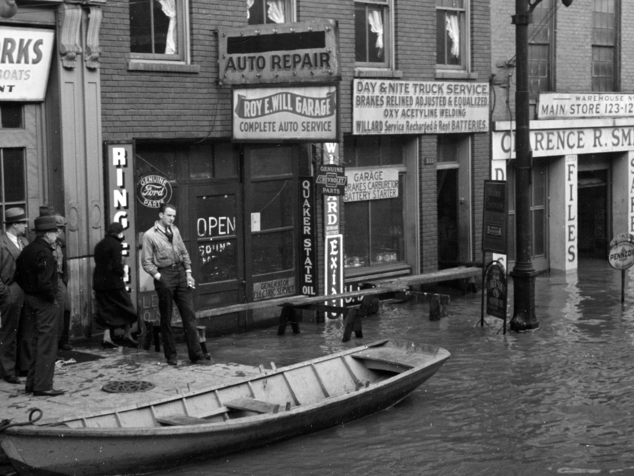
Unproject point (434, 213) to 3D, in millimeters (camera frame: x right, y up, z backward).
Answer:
(2209, 464, -19223)

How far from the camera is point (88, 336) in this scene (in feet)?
44.6

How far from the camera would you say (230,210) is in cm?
1574

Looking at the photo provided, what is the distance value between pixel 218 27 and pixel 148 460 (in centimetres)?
823

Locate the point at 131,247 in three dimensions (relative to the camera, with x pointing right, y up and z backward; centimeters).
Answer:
(-257, -13, -1407)

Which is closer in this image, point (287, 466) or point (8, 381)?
point (287, 466)

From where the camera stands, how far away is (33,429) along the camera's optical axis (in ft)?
25.7

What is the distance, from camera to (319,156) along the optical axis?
16.6m

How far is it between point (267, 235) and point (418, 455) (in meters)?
7.54

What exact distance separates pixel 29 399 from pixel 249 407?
229 cm

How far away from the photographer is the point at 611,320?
16.4 m

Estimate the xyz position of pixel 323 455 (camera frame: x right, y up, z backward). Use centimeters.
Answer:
(6, -198, -934)

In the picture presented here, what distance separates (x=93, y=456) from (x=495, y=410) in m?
4.57

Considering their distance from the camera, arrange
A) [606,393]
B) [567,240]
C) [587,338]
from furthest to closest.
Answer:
[567,240] → [587,338] → [606,393]

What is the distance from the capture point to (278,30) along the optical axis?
14.1 m

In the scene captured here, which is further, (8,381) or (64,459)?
(8,381)

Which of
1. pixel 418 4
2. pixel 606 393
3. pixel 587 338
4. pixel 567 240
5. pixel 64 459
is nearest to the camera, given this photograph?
pixel 64 459

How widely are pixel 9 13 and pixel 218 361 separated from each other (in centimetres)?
502

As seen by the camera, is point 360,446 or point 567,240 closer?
point 360,446

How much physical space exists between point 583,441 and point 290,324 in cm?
698

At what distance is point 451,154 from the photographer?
19.9 meters

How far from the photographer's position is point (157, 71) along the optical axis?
14.4m

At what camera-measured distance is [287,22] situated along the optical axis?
15671mm
